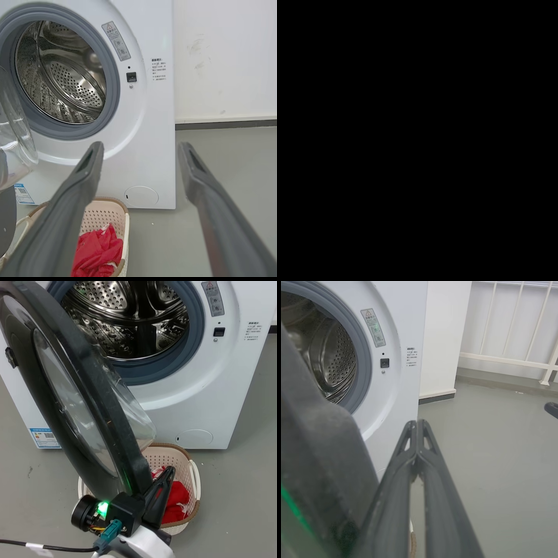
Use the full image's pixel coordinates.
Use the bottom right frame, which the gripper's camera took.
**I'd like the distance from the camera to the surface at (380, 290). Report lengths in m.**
About 0.366 meters.

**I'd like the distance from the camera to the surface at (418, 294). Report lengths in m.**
About 0.402 meters.

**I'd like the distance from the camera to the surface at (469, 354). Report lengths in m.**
About 1.826 meters.

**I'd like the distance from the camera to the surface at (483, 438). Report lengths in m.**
About 1.022 meters.

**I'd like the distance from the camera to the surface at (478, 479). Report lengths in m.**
About 0.782 meters.

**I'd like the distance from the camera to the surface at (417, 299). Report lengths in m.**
About 0.405 meters.

